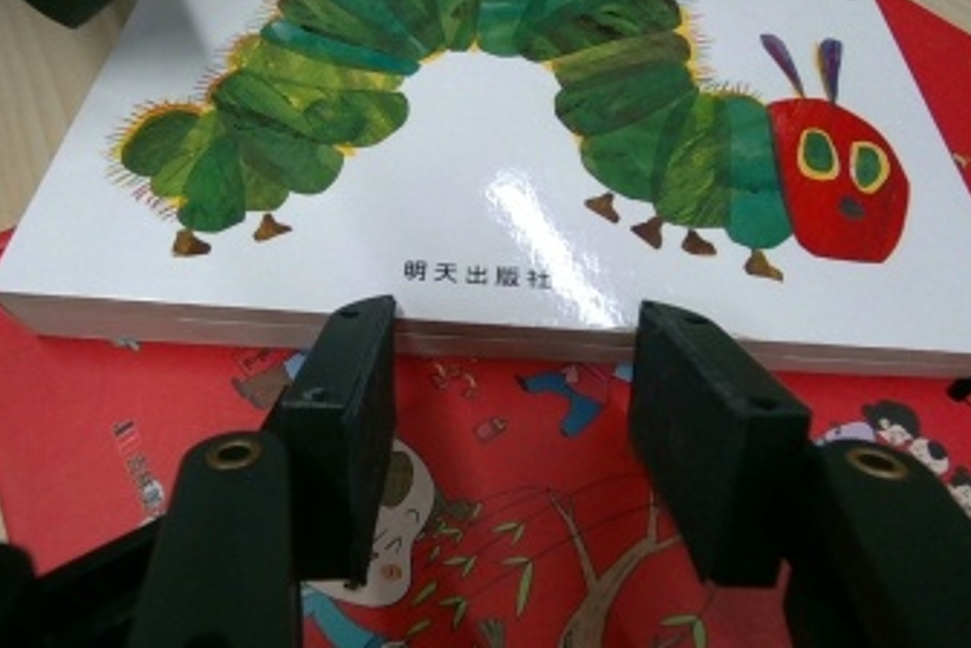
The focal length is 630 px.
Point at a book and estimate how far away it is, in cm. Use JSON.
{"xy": [518, 163], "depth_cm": 10.8}
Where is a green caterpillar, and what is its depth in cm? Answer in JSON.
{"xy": [301, 105], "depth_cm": 11.7}
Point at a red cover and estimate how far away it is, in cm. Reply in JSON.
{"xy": [533, 562], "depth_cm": 9.7}
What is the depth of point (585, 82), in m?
0.124
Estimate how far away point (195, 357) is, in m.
0.115
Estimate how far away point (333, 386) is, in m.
0.068
